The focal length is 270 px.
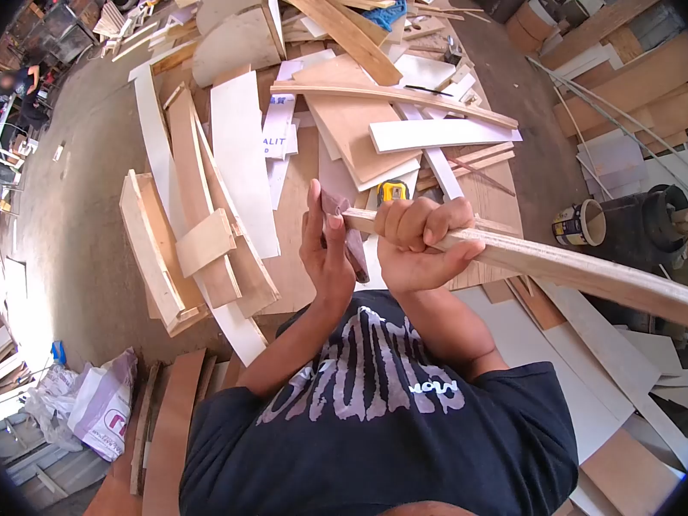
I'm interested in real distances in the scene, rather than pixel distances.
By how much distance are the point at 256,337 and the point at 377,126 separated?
2.022 feet

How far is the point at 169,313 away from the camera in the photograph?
594 millimetres

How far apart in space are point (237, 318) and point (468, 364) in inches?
21.14

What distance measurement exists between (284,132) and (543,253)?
0.658 metres

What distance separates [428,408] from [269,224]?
1.710 ft

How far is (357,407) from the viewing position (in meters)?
0.253

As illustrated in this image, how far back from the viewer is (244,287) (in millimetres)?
601

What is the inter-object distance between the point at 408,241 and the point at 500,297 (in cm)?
141.7

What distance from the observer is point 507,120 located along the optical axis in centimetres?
69.0

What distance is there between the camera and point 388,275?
0.262m

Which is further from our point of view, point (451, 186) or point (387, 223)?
point (451, 186)

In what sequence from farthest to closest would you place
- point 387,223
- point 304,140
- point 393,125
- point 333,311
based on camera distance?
point 304,140, point 393,125, point 333,311, point 387,223

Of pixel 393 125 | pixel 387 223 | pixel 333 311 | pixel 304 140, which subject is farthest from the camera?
pixel 304 140

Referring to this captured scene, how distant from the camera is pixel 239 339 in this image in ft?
2.085

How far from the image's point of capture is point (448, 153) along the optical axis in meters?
0.713

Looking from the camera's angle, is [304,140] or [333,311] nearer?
[333,311]

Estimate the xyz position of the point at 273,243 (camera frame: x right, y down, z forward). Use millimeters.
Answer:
(-166, -34, 609)

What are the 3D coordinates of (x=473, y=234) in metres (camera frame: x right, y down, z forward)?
(0.103, -0.018, 0.192)

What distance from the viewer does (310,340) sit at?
0.356m

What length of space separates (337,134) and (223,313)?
0.554 meters

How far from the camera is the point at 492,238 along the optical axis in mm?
178

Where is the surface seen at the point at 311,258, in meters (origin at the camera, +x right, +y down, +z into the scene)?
(-0.041, 0.000, 0.334)
